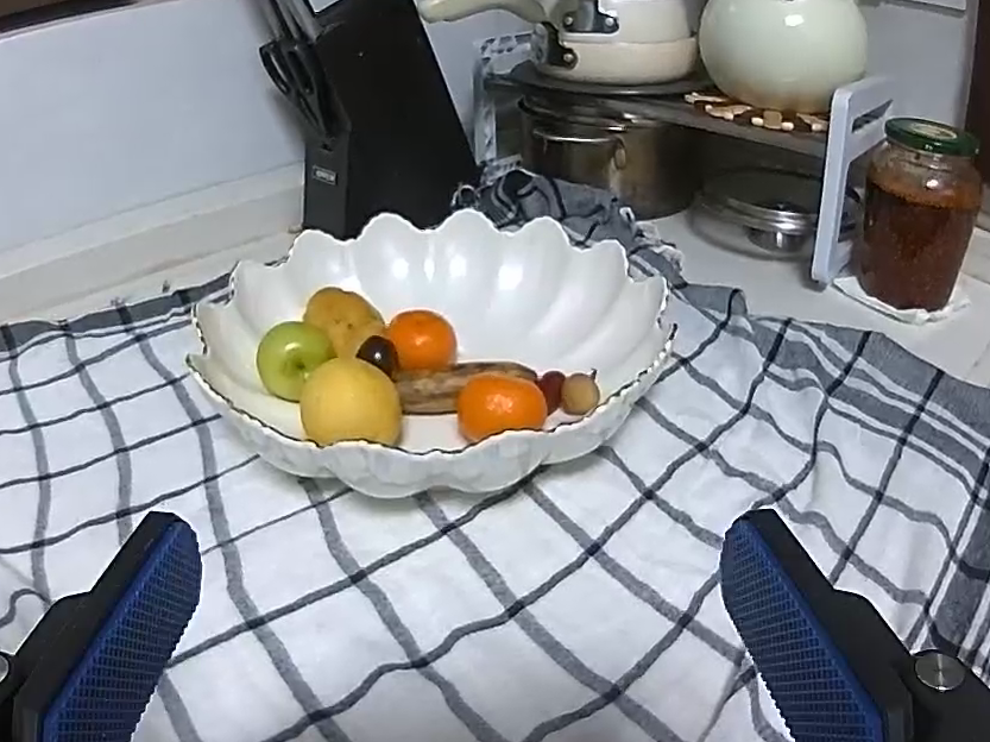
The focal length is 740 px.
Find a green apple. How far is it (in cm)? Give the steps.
Position in the image: (292, 351)
Edge pixels: (265, 385), (315, 327)
Span in the image = √((315 − 265)² + (385 − 327)²) = 77 px
Real span ≈ 4.6 cm
Distance from the camera = focal length × real span ÷ span in the image = 740 × 4.6 ÷ 77 = 44.2 cm
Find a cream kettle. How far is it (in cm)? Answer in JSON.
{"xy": [610, 19], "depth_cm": 64.4}
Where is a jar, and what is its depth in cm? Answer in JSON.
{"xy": [920, 180], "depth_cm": 48.3}
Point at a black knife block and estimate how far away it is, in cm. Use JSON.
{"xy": [398, 152], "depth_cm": 65.9}
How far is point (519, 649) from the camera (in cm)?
29.1
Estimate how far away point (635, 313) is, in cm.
44.9
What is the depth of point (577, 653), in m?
0.287
